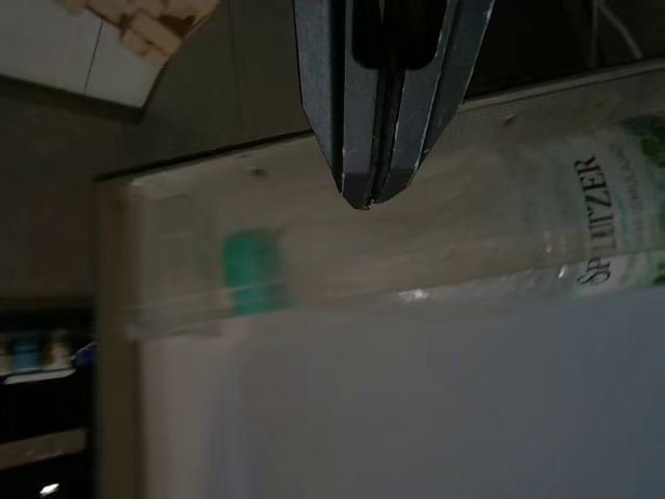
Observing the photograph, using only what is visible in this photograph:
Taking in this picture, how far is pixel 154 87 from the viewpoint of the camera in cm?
100.0

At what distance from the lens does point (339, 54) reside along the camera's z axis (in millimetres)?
65

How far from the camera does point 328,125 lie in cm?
7.7

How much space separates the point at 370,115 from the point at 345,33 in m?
0.014

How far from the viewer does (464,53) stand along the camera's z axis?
0.221 feet

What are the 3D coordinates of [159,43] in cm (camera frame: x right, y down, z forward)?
(-22.3, -26.8, 52.0)

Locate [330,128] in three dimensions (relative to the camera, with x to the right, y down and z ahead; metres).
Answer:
(-0.001, -0.024, 0.077)

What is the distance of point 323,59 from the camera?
0.067 metres

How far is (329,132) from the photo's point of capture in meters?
0.078

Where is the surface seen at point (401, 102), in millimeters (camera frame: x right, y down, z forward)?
(11, -26, 71)

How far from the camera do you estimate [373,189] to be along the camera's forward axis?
95mm

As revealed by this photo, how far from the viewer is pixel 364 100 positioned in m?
0.070

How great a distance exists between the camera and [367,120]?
7.4 centimetres
